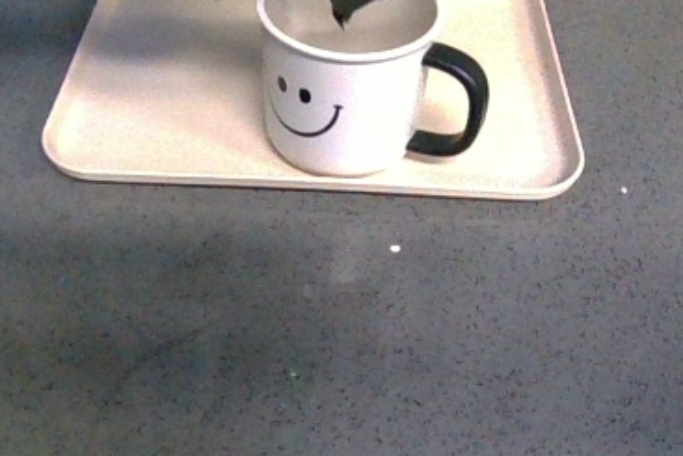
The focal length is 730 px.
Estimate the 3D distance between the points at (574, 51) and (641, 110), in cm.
6.5
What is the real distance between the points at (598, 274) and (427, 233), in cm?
9.1
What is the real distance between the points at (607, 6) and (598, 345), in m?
0.298
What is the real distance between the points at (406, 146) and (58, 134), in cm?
20.4
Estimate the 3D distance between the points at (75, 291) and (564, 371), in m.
0.243
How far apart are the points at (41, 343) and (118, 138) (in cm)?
12.9
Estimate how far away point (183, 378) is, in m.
0.336
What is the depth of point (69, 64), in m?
0.469
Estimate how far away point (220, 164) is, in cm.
43.1
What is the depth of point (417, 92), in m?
0.395
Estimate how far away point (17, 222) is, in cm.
40.1
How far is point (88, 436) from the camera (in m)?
0.317
